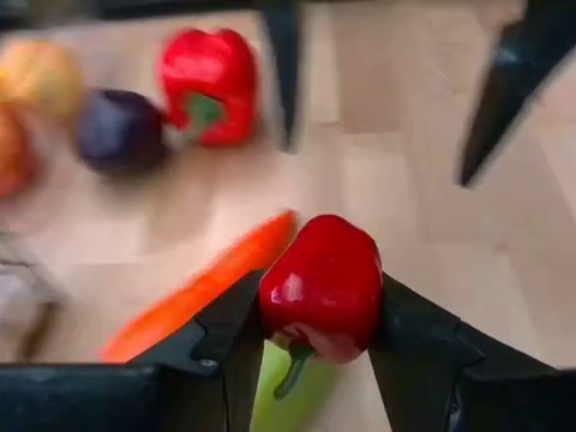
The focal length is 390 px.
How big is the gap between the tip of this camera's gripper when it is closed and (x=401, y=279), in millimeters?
135

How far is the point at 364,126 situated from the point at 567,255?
16.0 cm

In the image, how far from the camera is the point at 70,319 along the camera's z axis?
234 millimetres

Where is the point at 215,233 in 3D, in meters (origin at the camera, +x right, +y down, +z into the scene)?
(-0.049, 0.012, 0.261)

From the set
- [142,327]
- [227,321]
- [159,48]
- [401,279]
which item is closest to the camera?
[227,321]

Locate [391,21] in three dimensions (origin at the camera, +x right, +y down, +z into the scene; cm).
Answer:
(10.3, -19.3, 38.6)

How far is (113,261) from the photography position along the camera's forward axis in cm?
25.6

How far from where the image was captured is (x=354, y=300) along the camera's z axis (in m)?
0.084

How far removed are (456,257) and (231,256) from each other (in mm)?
135

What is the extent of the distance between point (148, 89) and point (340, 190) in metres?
0.214

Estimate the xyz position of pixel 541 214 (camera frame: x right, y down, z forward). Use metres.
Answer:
(0.160, -0.001, 0.246)

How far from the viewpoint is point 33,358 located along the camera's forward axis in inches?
8.68

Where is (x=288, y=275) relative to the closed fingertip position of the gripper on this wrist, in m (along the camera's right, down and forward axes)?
(-0.008, -0.007, -0.024)

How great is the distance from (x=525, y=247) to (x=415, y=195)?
72mm

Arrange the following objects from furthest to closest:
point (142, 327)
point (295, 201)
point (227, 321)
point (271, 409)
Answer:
point (295, 201), point (142, 327), point (271, 409), point (227, 321)

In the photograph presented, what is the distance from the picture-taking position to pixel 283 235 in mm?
236

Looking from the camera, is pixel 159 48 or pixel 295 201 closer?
pixel 295 201

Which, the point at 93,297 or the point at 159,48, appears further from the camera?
the point at 159,48

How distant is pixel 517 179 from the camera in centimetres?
26.4

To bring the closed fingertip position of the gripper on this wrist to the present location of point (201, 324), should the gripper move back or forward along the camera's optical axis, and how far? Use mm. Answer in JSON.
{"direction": "back", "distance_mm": 39}

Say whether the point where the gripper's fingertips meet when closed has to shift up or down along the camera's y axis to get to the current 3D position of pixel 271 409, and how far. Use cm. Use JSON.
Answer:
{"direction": "down", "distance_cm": 5.9}

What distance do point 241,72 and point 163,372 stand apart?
0.837 ft

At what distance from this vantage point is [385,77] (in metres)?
0.338

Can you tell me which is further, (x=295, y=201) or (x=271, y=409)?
(x=295, y=201)

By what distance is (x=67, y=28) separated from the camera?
43.8 centimetres

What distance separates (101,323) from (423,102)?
28.4cm

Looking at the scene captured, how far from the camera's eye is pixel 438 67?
338 mm
